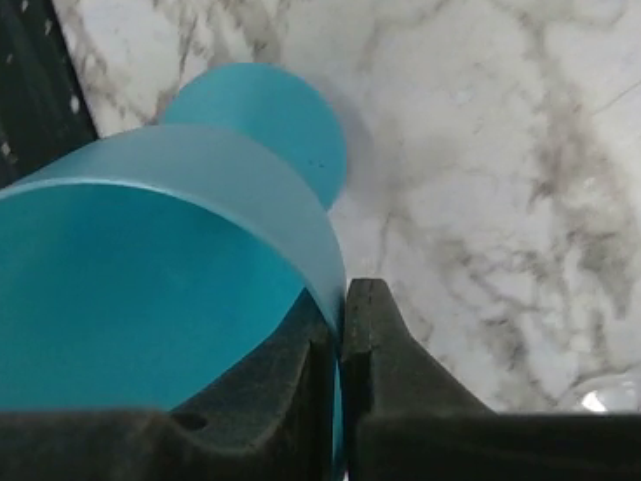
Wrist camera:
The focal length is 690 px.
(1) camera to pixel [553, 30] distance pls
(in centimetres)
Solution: ~26.5 centimetres
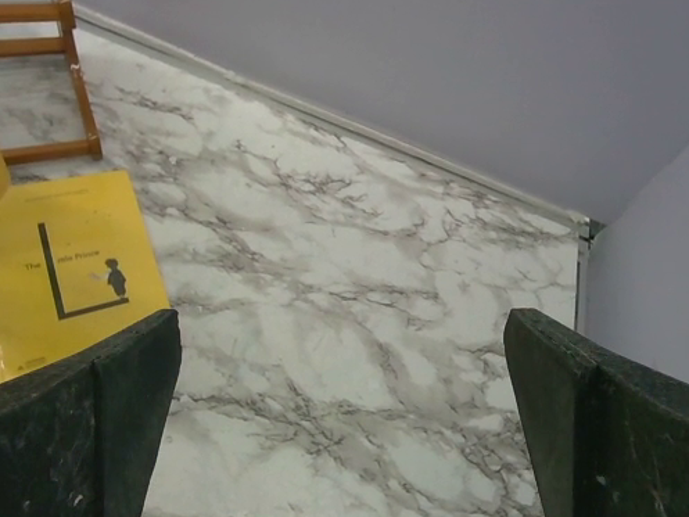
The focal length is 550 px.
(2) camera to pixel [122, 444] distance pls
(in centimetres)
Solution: ~11.4 centimetres
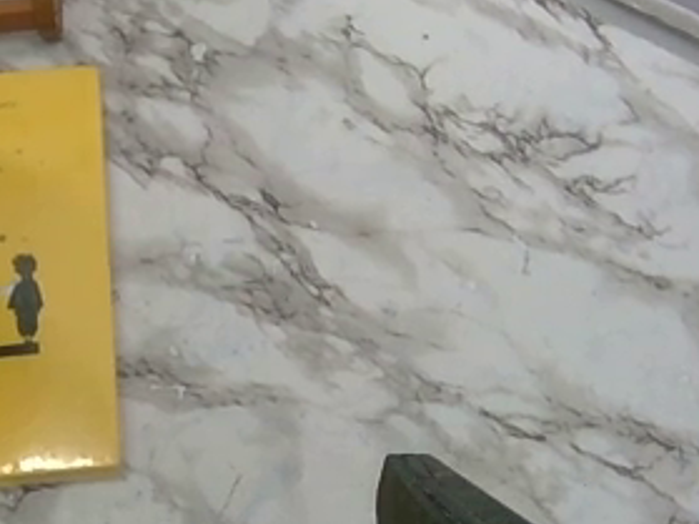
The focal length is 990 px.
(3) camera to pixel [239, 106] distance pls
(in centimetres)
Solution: ~51.8 centimetres
